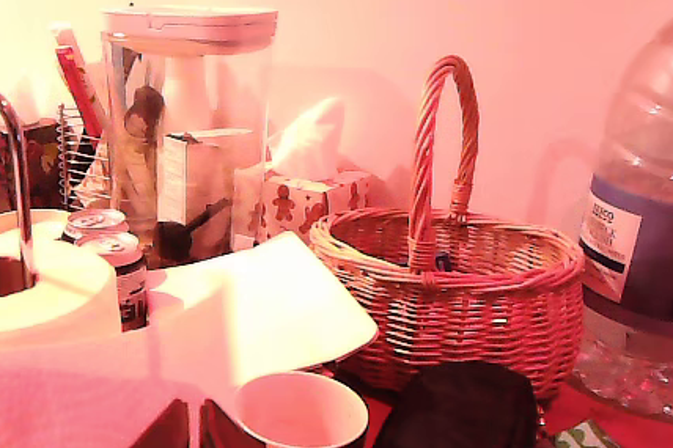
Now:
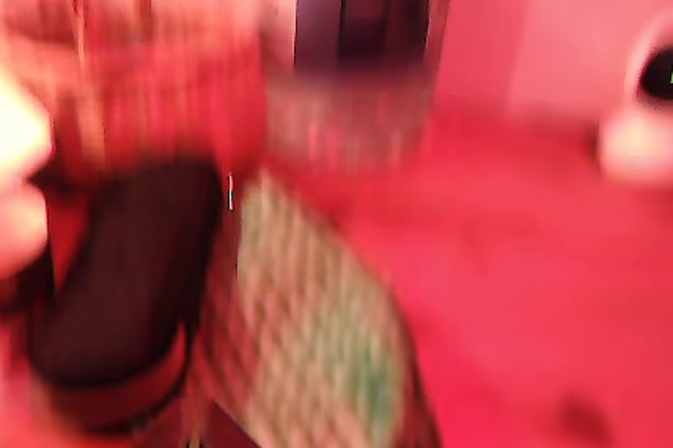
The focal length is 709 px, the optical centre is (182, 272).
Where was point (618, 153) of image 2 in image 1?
out of view
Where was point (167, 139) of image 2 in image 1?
[477, 356]
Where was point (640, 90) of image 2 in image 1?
out of view
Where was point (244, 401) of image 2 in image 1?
out of view
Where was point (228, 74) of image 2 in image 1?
[553, 307]
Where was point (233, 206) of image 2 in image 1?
[550, 443]
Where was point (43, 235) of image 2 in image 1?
[365, 431]
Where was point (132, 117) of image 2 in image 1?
[447, 329]
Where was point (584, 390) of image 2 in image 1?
out of view
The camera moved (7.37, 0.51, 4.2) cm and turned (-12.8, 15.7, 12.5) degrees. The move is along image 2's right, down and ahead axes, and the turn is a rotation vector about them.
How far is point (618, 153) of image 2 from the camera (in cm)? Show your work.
In image 1: out of view, so can't triangulate
Depth ≈ 56.0 cm
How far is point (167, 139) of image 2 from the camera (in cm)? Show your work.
In image 1: (477, 356)
Lens distortion: small
Without the rotation = (477, 356) rotated by (12.8, -15.7, -12.5) degrees = (263, 156)
Shift in x = 263 - 167 = 96 px
Pixels from centre = 263 - 182 = 81 px
Depth = (focal length × move right - pixels from centre × move ahead) / shift = (709 × 7.37 - 81 × 4.2) / 96 = (5225.33 - 340.2) / 96 = 4885.13 / 96 = 50.9 cm
